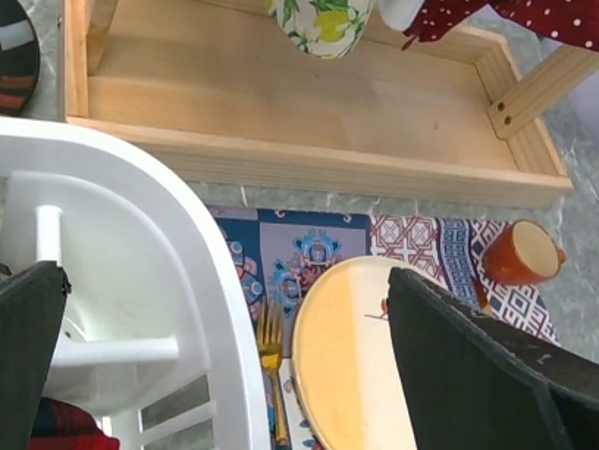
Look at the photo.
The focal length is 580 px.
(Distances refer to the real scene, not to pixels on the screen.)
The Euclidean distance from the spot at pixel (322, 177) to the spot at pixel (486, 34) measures 38.0 cm.
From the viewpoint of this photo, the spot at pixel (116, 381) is 32.1 cm away.
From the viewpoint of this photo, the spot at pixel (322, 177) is 54.3 cm away.
